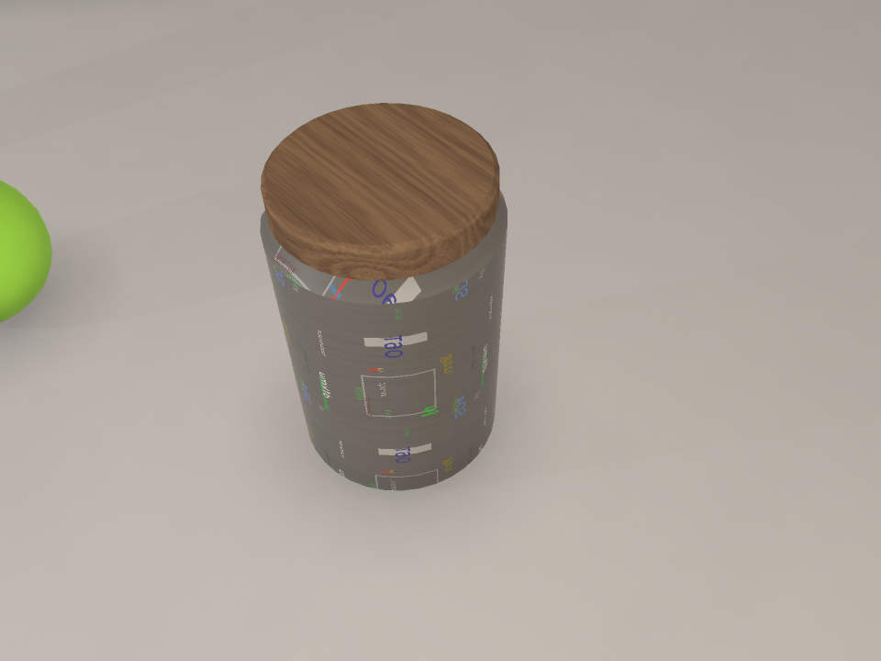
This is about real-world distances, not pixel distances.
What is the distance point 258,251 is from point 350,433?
0.169 m

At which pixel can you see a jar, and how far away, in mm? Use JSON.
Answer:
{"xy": [389, 287], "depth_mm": 250}

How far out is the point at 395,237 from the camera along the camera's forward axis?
0.790ft

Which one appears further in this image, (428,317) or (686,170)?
(686,170)

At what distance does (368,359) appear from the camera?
0.271 m

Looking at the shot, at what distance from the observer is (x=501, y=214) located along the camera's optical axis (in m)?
0.274

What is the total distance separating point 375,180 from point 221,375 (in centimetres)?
16.7

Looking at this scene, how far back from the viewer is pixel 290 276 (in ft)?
0.846

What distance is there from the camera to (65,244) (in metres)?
0.448

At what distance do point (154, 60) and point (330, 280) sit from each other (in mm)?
406

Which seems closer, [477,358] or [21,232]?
[477,358]

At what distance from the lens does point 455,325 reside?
26.9cm

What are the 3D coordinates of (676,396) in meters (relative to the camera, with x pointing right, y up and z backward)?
(0.110, -0.031, -0.374)

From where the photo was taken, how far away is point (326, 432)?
12.66 inches

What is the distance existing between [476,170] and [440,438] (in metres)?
0.109

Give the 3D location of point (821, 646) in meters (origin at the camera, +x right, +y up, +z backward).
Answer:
(0.141, -0.117, -0.298)

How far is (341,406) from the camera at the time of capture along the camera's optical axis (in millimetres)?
298

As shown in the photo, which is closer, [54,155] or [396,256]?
[396,256]
